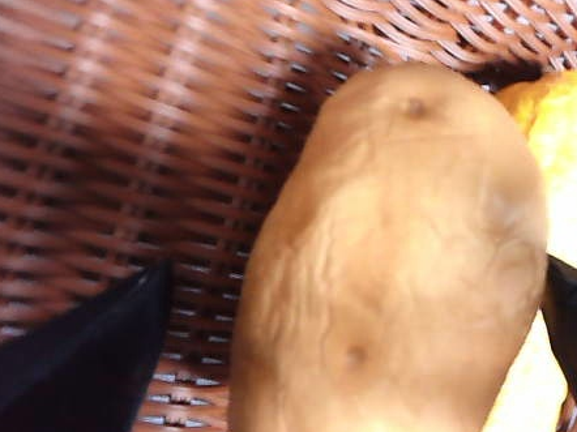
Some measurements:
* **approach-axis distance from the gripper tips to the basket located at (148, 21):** 35 mm
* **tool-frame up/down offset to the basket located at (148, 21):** Up by 51 mm
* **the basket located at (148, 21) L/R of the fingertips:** Left
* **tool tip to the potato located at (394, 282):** 34 mm
